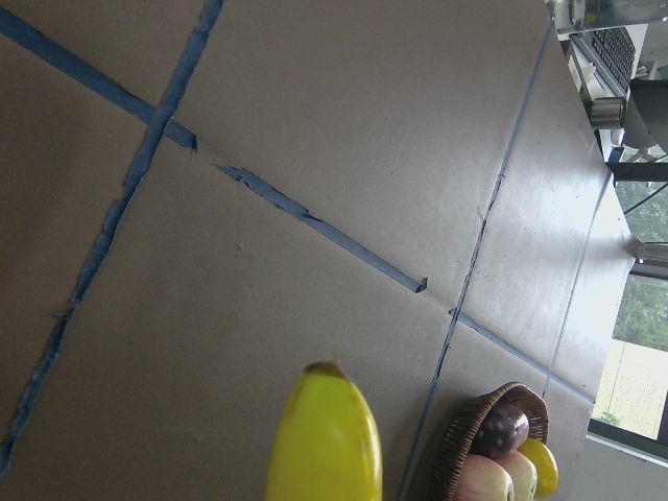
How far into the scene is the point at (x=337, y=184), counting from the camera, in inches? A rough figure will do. 15 in
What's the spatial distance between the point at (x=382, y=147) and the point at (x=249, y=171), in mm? 140 mm
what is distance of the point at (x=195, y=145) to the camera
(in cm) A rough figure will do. 28 cm
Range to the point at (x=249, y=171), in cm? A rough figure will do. 31 cm
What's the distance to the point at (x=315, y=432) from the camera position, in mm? 156 mm
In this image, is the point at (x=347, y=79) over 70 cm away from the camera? no
